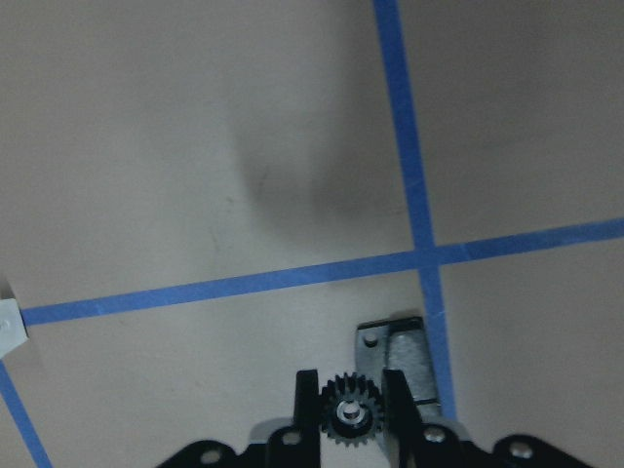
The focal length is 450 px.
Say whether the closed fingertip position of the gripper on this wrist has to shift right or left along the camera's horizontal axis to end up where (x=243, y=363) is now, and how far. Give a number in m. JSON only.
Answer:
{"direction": "left", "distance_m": 0.052}

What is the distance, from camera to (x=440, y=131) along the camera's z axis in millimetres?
205

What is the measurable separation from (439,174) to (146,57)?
5.58 inches

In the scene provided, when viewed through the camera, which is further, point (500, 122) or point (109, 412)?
point (109, 412)

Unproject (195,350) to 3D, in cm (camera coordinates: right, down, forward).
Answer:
(-6.5, 6.3, 24.7)

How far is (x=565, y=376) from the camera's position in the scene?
0.807 feet

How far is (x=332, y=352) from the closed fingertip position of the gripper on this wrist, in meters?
0.085

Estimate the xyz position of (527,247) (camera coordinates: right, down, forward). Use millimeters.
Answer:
(104, 6, 221)

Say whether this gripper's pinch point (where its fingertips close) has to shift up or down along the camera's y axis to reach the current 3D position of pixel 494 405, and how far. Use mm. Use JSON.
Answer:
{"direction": "down", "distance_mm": 37}

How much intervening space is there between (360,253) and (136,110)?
0.409 feet

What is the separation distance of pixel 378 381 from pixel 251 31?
0.182 metres

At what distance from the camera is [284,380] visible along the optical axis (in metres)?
0.252

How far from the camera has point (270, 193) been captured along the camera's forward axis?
21.7 cm

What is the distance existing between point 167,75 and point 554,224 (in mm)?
194

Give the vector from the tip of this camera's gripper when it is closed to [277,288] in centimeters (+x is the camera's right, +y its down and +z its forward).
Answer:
(-3.2, -3.0, 7.3)

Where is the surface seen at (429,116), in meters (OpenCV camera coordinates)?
(0.052, -0.054, 0.203)

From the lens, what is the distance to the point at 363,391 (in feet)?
0.500

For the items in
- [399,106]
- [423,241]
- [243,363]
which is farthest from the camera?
[243,363]

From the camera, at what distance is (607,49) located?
19.2 centimetres

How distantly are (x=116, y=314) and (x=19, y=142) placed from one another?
0.097 metres

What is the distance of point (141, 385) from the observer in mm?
256

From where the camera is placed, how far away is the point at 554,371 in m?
0.245

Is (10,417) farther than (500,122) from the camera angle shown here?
Yes

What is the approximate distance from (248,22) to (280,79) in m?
0.026

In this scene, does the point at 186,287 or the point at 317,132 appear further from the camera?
the point at 186,287

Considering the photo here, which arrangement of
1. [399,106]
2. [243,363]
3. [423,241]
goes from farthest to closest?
[243,363]
[423,241]
[399,106]

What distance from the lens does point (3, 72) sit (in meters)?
0.203
